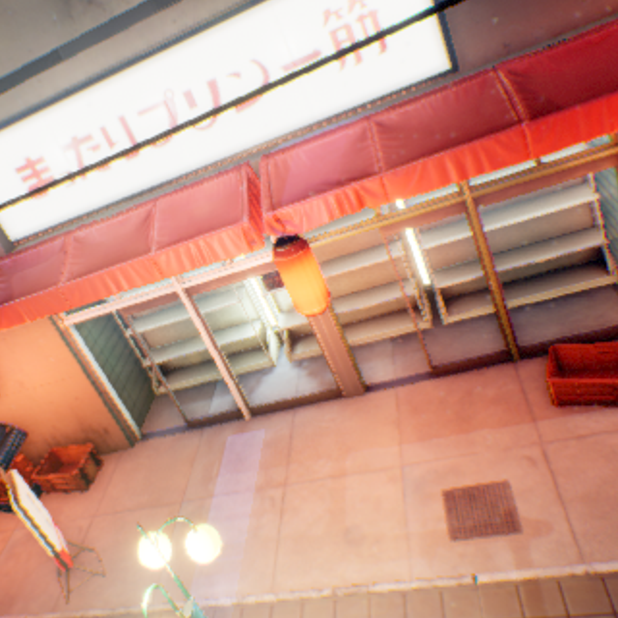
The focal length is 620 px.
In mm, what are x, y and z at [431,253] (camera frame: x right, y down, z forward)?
(1759, -868, 9797)

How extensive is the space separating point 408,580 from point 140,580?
10.8 feet

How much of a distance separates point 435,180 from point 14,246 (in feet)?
18.9

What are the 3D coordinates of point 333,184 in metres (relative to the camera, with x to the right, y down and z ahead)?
(0.21, -1.33, 6.59)

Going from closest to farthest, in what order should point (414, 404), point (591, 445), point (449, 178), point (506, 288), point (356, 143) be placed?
point (449, 178), point (356, 143), point (591, 445), point (414, 404), point (506, 288)

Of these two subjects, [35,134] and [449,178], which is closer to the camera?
[449,178]

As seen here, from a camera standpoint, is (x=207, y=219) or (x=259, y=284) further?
(x=259, y=284)

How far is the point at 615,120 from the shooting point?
5.86 metres

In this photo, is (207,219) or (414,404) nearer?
(207,219)

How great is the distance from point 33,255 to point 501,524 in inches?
248

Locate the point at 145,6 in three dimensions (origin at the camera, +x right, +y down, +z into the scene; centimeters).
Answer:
(-176, -326, 628)

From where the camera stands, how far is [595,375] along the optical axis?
795 cm

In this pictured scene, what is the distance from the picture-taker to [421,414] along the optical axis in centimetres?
838

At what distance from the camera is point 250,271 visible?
820cm

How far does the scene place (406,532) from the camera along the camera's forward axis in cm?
698

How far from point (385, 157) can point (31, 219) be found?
15.9 ft

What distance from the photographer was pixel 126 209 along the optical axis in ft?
24.9

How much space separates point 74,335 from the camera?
8.94 metres

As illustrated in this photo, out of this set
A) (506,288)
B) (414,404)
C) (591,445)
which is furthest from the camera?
(506,288)

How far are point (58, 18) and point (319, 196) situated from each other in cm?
353

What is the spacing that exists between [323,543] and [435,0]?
5.89 meters

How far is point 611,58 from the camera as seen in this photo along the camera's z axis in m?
6.10

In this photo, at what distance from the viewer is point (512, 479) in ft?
23.4
